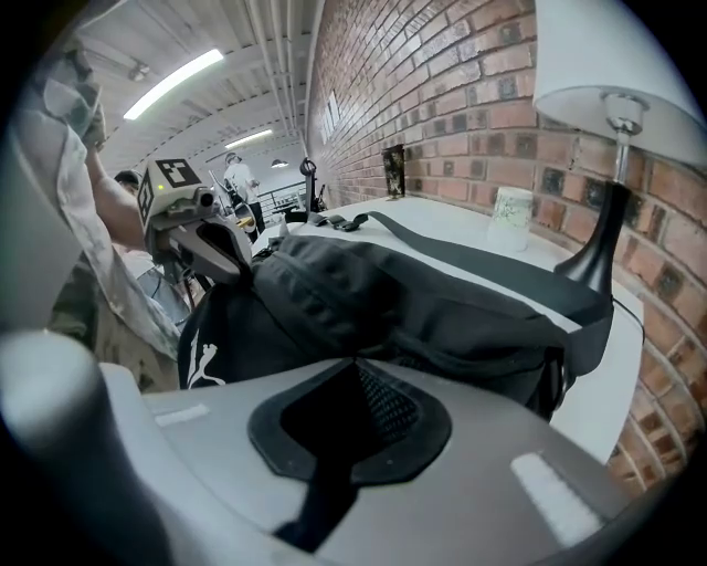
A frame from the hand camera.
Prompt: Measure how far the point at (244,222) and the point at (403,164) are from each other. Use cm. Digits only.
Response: 121.6

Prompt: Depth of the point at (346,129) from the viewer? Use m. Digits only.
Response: 1.042

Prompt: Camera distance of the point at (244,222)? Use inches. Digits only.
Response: 44.8

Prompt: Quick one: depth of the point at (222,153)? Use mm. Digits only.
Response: 2953

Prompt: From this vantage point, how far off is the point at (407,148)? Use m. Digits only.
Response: 0.530

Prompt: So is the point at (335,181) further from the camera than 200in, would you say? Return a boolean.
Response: False

